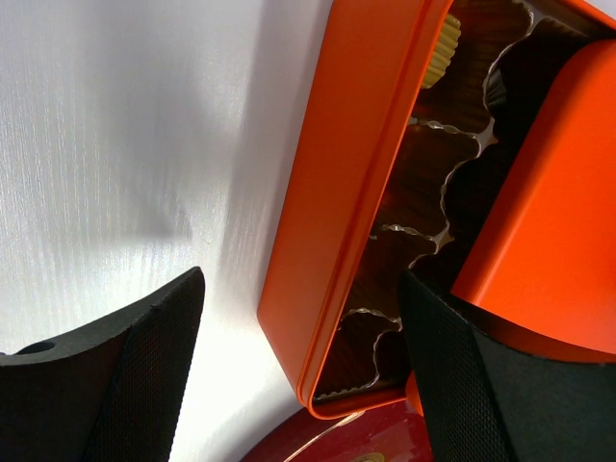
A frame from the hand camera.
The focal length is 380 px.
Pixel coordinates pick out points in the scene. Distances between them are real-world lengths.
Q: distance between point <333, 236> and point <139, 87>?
0.08 meters
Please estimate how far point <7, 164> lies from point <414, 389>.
0.19 meters
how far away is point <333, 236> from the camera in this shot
0.14 meters
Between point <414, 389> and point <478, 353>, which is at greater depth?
point <414, 389>
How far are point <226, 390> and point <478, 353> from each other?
0.17 meters
